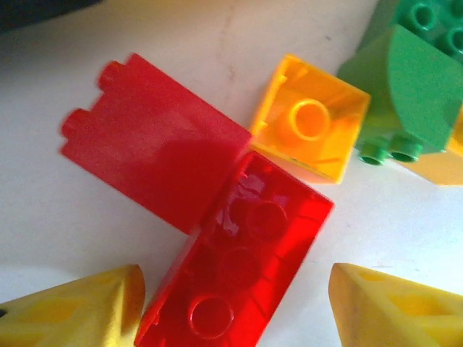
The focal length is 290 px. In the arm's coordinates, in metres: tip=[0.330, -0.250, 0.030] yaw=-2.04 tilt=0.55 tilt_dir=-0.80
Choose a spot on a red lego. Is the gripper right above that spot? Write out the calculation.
Red lego: pixel (219, 296)
Spot straight below the gripper: (236, 278)
Gap right in the image ~ -0.007 m
Gap up in the image ~ -0.001 m
Image right, in the arm's axes = (cos(yaw), sin(yaw)) = (cos(-2.04), sin(-2.04)) = (-0.452, -0.892)
Image up, in the arm's axes = (-sin(yaw), cos(yaw)) = (0.892, -0.452)
Move = gap right * image right + gap up * image up = -0.007 * (-0.452, -0.892) + (-0.001) * (0.892, -0.452) = (0.002, 0.007) m
Goal = tip + move = (0.330, -0.250) + (0.002, 0.007) = (0.332, -0.243) m
Length of the move = sqrt(0.002**2 + 0.007**2) = 0.007 m
Lined up (within 0.02 m)? 0.007 < 0.02, so yes
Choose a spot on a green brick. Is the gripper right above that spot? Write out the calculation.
Green brick: pixel (412, 81)
Spot straight below the gripper: (236, 278)
Gap right in the image ~ 0.051 m
Gap up in the image ~ 0.062 m
Image right, in the arm's axes = (cos(yaw), sin(yaw)) = (cos(-2.04), sin(-2.04)) = (-0.452, -0.892)
Image up, in the arm's axes = (-sin(yaw), cos(yaw)) = (0.892, -0.452)
Move = gap right * image right + gap up * image up = 0.051 * (-0.452, -0.892) + 0.062 * (0.892, -0.452) = (0.032, -0.074) m
Goal = tip + move = (0.330, -0.250) + (0.032, -0.074) = (0.362, -0.324) m
Length of the move = sqrt(0.032**2 + (-0.074)**2) = 0.081 m
Lined up (within 0.02 m)? 0.081 >= 0.02, so no
